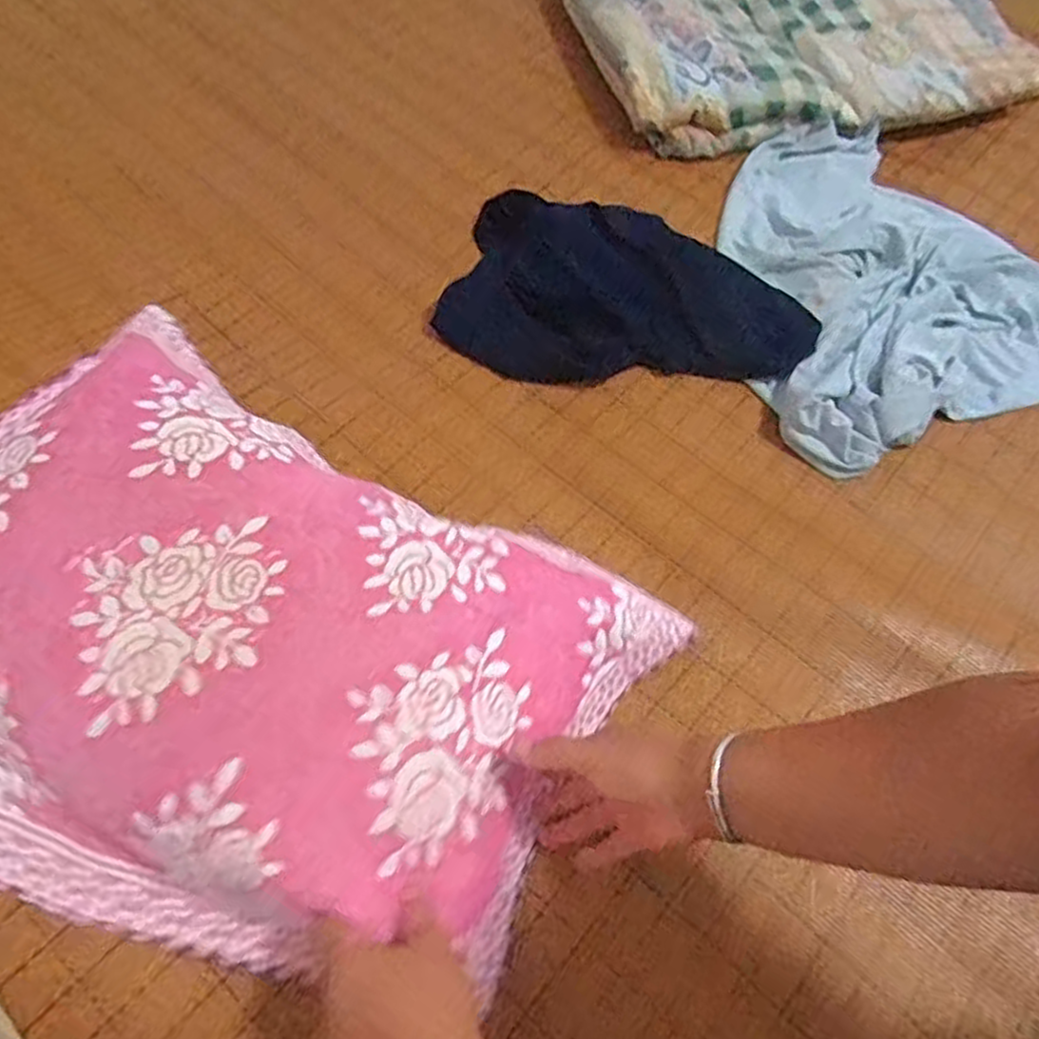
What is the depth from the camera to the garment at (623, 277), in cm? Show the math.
Opposite edges: (447, 287), (817, 344)
Actual span across the line of sight ≈ 38.2 cm
Span in the image = √((817 − 447)² + (344 − 287)²) = 374 px
Focal length ≈ 750 px
Depth = focal length × actual span ÷ span in the image = 750 × 38.2 ÷ 374 = 76.6 cm
